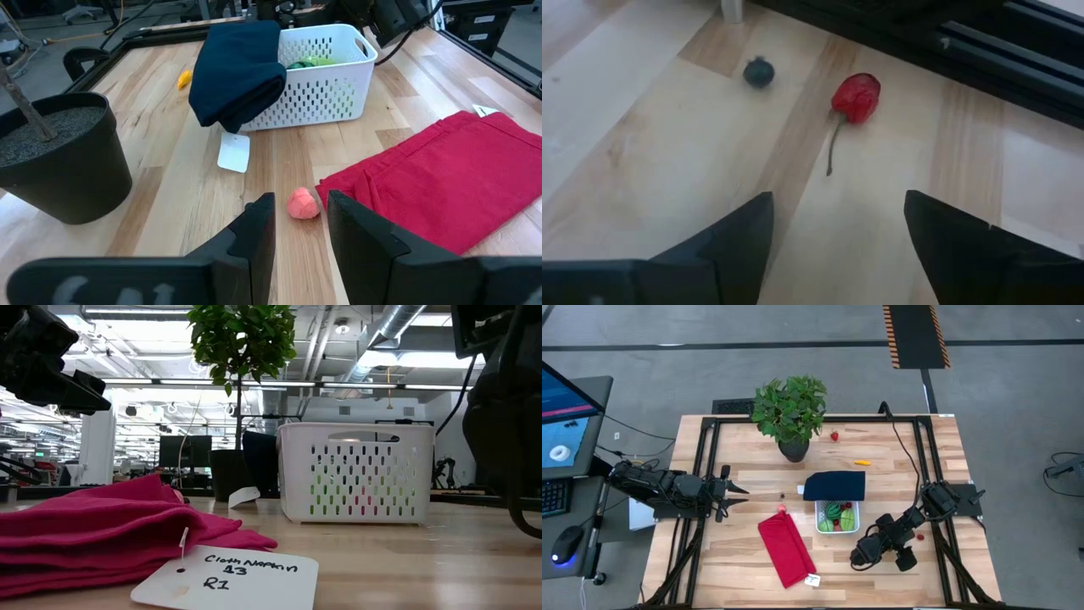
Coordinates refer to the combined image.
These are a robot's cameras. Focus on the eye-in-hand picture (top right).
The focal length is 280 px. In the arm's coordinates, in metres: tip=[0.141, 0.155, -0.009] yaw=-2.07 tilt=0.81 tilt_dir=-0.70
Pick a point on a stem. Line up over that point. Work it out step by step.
Stem: pixel (836, 142)
Going straight down, the gripper lands at: (834, 206)
Error right in the image ≈ 0.002 m
Error up in the image ≈ 0.031 m
Image right, in the arm's axes = (cos(yaw), sin(yaw)) = (cos(-2.07), sin(-2.07)) = (-0.479, -0.878)
Image up, in the arm's axes = (-sin(yaw), cos(yaw)) = (0.878, -0.479)
Move = error right * image right + error up * image up = 0.002 * (-0.479, -0.878) + 0.031 * (0.878, -0.479) = (0.026, -0.017) m
New position = tip + move = (0.141, 0.155) + (0.026, -0.017) = (0.167, 0.138) m
Distance to move = sqrt(0.026^2 + (-0.017)^2) = 0.031 m
Already lined up (within 0.02 m)? 0.031 >= 0.02, so no
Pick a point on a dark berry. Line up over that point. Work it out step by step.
Dark berry: pixel (759, 73)
Going straight down, the gripper lands at: (834, 206)
Error right in the image ≈ -0.036 m
Error up in the image ≈ 0.060 m
Image right, in the arm's axes = (cos(yaw), sin(yaw)) = (cos(-2.07), sin(-2.07)) = (-0.479, -0.878)
Image up, in the arm's axes = (-sin(yaw), cos(yaw)) = (0.878, -0.479)
Move = error right * image right + error up * image up = -0.036 * (-0.479, -0.878) + 0.060 * (0.878, -0.479) = (0.070, 0.003) m
New position = tip + move = (0.141, 0.155) + (0.070, 0.003) = (0.211, 0.158) m
Distance to move = sqrt(0.070^2 + 0.003^2) = 0.070 m
Already lined up (within 0.02 m)? 0.070 >= 0.02, so no
